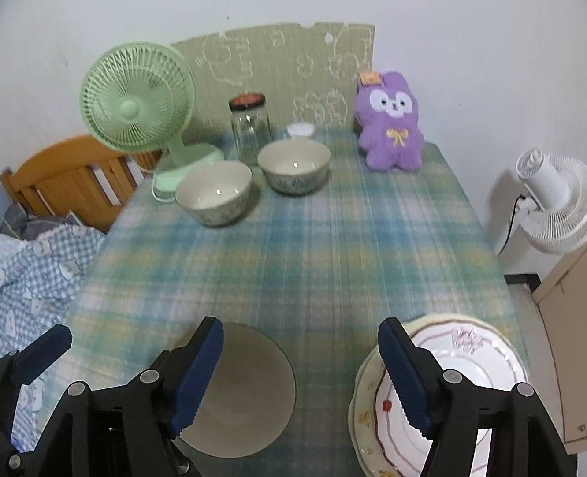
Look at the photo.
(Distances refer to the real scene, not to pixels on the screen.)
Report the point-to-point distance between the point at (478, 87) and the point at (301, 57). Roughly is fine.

Roughly 0.42 metres

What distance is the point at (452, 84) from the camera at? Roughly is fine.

Roughly 0.48 metres

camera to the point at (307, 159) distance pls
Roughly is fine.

Roughly 0.47 metres

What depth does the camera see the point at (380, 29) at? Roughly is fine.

Roughly 0.42 metres

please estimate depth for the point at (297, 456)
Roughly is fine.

Roughly 0.21 metres

